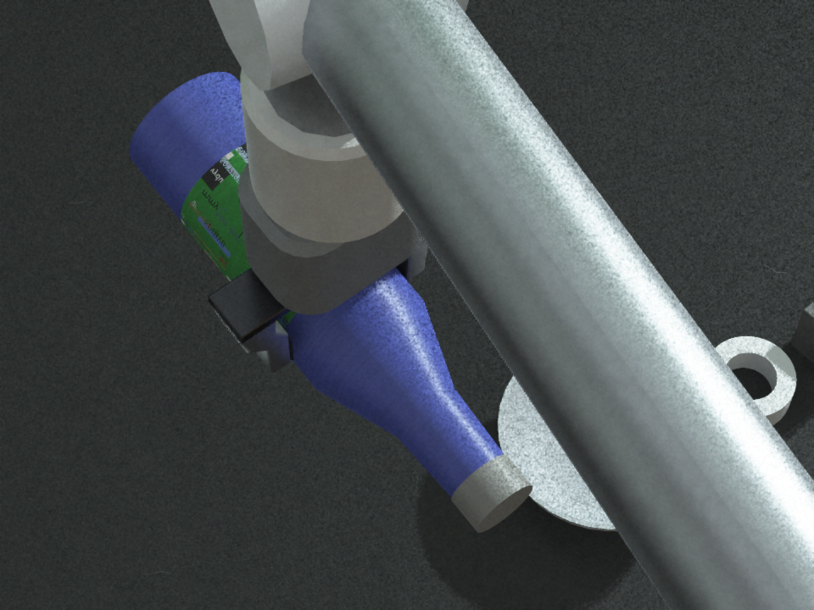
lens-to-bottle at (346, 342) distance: 816 mm.
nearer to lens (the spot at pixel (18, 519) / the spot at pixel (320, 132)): The spot at pixel (320, 132).
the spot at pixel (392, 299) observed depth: 823 mm.
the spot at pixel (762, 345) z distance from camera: 1182 mm.
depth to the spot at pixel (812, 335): 1178 mm.
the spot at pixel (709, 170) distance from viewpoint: 1269 mm.
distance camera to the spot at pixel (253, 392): 1185 mm.
